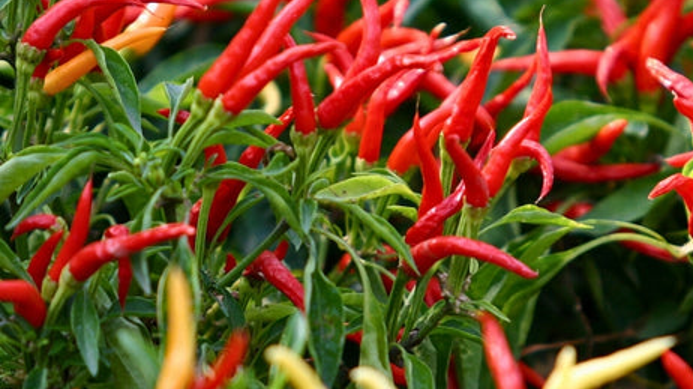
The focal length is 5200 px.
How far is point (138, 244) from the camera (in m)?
1.71
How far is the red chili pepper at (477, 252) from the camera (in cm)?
173.5
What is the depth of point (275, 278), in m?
1.76
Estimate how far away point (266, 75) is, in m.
1.73
